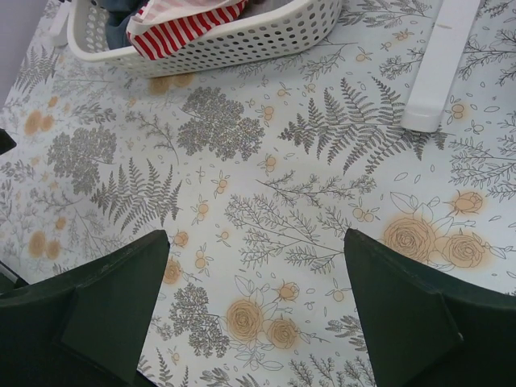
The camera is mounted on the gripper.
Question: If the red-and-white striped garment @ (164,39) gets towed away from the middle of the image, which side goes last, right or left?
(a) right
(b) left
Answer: a

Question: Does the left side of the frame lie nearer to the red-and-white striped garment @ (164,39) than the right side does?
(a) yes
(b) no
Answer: a

